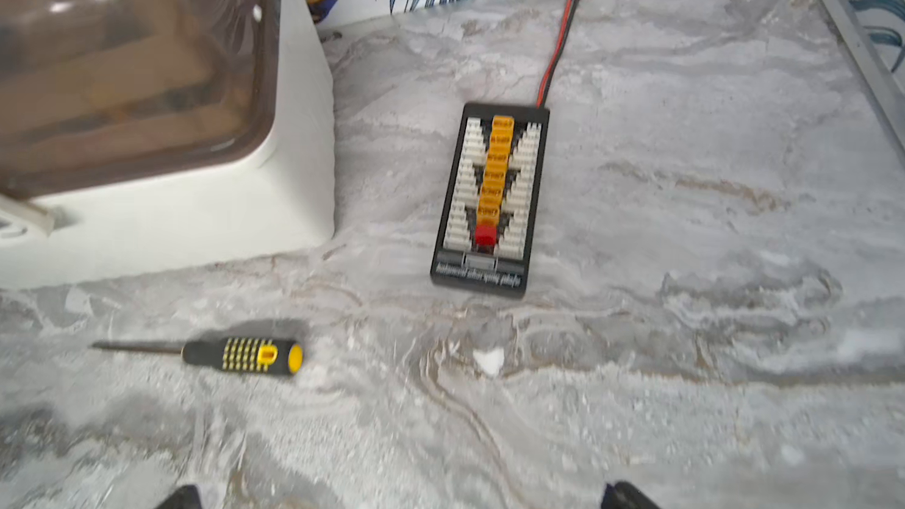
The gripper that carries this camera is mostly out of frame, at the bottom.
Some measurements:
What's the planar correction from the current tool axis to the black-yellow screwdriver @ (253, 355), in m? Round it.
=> left: 0.11, then down: 0.09
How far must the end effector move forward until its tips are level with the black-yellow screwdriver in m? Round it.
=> 0.17
